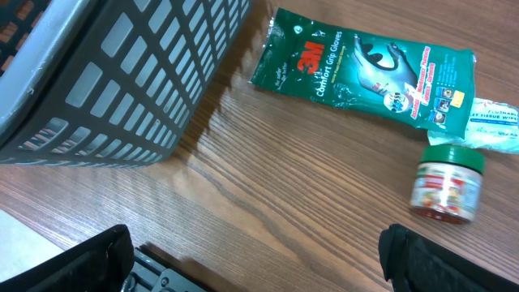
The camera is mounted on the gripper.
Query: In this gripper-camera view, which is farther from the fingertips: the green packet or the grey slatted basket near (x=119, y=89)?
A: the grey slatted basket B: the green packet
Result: B
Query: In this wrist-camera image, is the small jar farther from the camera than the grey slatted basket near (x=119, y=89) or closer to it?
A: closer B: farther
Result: B
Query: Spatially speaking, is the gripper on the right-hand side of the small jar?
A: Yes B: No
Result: B
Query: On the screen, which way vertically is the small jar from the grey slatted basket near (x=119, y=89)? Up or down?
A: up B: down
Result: B
